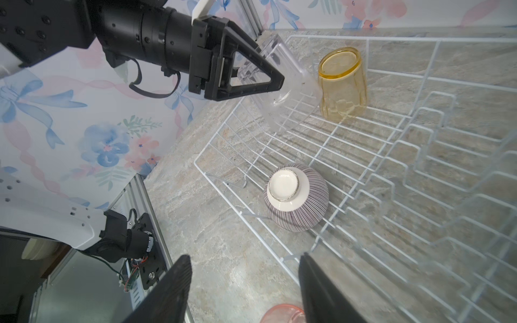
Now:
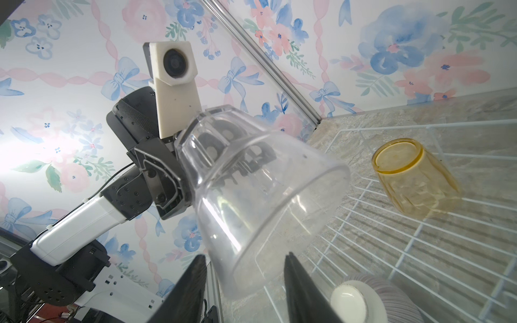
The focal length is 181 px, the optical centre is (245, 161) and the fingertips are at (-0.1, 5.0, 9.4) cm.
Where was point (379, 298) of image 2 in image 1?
[305, 175]
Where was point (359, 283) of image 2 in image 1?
[292, 168]
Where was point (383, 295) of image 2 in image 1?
[308, 174]
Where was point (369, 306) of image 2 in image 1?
[300, 180]
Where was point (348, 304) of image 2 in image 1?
[284, 181]
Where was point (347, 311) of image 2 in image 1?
[283, 186]
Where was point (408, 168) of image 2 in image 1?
[346, 75]
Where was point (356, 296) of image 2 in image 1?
[291, 175]
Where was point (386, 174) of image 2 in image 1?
[328, 78]
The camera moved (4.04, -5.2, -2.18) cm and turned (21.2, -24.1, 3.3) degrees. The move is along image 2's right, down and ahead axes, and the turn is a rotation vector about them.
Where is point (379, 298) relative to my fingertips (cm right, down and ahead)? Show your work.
Match in image 1: (305, 175)
Lens distortion: small
With the camera's turn undone = (305, 175) rotated by (-21.2, 24.1, -3.3) degrees = (431, 257)
Shift in x = 431 − 379 = 52 px
Pixels from centre = 431 − 245 = 186 px
Depth = (focal length × move right − pixels from centre × move ahead) / shift = (181 × 4.04 − 186 × (-2.18)) / 52 = (731.24 − (-405.48)) / 52 = 1136.72 / 52 = 21.9 cm
Right of the camera ≈ 16.4 cm
Down from the camera ≈ 15.5 cm
Offset = (right, down, depth) − fingertips = (16.4, 15.5, 21.9) − (-0.1, 5.0, 9.4) = (16.5, 10.5, 12.5) cm
Between the fingers? no
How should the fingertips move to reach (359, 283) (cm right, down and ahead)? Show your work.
Match in image 1: (292, 168)
Lens distortion: small
With the camera's turn undone = (292, 168) rotated by (-21.2, 24.1, -3.3) degrees = (404, 245)
Shift in x = 404 − 359 = 45 px
Pixels from centre = 404 − 245 = 159 px
Depth = (focal length × move right − pixels from centre × move ahead) / shift = (181 × 4.04 − 159 × (-2.18)) / 45 = (731.24 − (-346.62)) / 45 = 1077.86 / 45 = 24.0 cm
Right of the camera ≈ 15.3 cm
Down from the camera ≈ 15.2 cm
Offset = (right, down, depth) − fingertips = (15.3, 15.2, 24.0) − (-0.1, 5.0, 9.4) = (15.4, 10.2, 14.6) cm
Between the fingers? no
